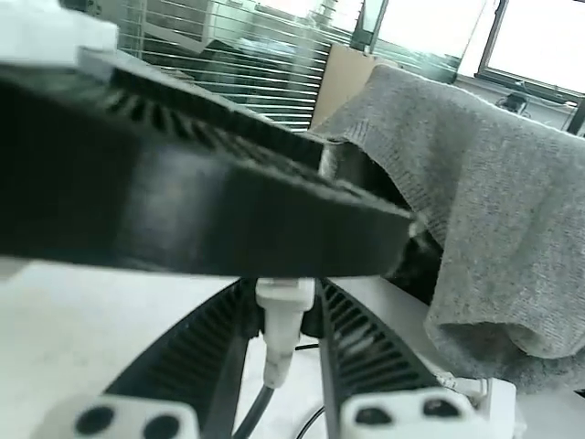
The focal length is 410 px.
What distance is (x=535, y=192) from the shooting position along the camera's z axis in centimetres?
32.2

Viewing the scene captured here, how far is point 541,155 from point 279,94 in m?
1.49

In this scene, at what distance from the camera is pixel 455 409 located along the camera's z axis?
0.248 ft

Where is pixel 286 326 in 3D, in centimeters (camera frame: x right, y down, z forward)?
(0.0, 3.3, 12.2)

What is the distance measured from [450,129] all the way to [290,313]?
0.32 m

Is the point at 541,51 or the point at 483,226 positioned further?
the point at 541,51

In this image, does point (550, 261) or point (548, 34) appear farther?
point (548, 34)

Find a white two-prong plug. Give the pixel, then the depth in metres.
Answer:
(284, 320), 0.120 metres

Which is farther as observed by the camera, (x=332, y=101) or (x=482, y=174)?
(x=332, y=101)

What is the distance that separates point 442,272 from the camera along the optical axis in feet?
1.25

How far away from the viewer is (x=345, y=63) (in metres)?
1.79

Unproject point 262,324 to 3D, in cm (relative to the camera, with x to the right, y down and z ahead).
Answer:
(-0.8, 3.3, 12.4)

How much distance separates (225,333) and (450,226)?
0.32 m

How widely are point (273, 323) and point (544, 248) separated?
27.7cm

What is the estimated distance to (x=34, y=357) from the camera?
1.106ft

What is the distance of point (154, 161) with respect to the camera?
0.06 m

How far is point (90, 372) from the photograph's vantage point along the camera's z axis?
1.102 feet

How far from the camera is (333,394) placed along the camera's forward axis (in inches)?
3.35
